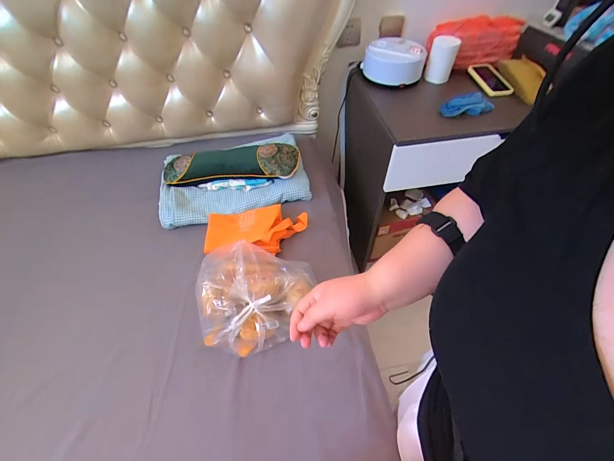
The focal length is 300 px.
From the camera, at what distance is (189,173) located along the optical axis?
956mm

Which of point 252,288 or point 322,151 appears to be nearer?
point 252,288

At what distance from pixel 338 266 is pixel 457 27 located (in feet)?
3.177

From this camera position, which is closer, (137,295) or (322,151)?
(137,295)

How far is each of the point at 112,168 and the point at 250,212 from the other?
0.620 m

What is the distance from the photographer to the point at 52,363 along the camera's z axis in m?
0.771

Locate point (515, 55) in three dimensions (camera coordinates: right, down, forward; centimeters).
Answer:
(74.2, -62.4, 108.5)

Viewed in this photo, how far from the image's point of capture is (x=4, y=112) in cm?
92.5

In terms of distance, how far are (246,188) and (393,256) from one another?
70.5cm

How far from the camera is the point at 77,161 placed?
3.579ft

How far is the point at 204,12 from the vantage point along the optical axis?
0.787m

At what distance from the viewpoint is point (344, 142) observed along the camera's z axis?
144.4 centimetres

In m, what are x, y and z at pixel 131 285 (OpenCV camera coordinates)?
(-0.536, 0.167, 0.930)

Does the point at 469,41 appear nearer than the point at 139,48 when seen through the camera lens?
No

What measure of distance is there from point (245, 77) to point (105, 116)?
18.79 inches

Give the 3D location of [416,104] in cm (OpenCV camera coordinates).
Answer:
(40.5, -46.5, 112.3)

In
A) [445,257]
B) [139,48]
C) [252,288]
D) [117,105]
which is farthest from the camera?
[117,105]

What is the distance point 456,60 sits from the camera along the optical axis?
3.543ft

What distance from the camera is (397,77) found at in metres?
1.047

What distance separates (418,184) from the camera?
1.031 m

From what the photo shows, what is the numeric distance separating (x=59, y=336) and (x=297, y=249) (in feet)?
2.196

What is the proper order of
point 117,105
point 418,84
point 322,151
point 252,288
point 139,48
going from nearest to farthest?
1. point 252,288
2. point 139,48
3. point 117,105
4. point 418,84
5. point 322,151

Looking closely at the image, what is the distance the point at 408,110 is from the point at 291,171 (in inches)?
20.67
